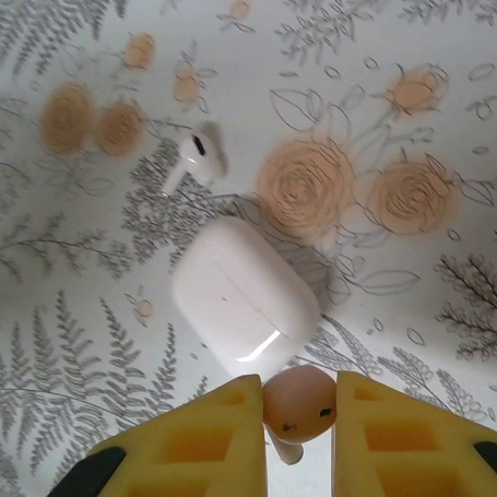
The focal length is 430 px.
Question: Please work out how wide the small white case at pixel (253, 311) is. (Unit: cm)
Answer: 5.6cm

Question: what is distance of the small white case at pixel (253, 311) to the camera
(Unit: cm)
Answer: 14.8cm

